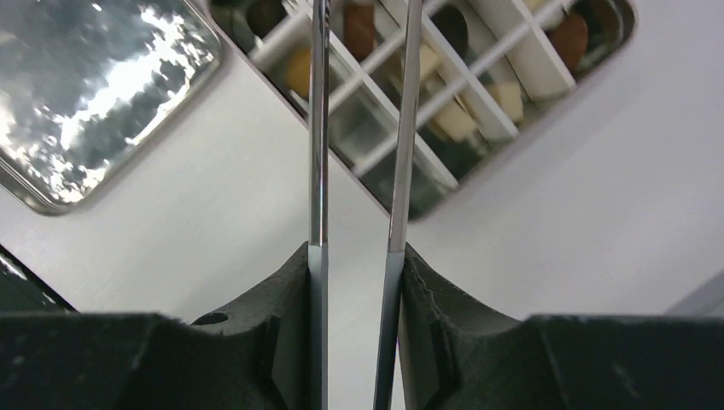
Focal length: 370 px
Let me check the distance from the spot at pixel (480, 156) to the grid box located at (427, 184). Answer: 0.041 m
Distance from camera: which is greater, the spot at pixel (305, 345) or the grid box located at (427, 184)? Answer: the grid box located at (427, 184)
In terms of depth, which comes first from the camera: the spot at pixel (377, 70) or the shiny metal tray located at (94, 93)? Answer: the spot at pixel (377, 70)
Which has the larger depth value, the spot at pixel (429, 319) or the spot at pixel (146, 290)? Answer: the spot at pixel (146, 290)
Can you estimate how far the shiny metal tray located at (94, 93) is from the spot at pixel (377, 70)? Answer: 0.198 m
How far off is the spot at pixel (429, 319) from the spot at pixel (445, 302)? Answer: 0.010 m
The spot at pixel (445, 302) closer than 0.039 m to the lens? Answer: no
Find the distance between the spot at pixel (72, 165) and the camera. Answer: 0.263 m
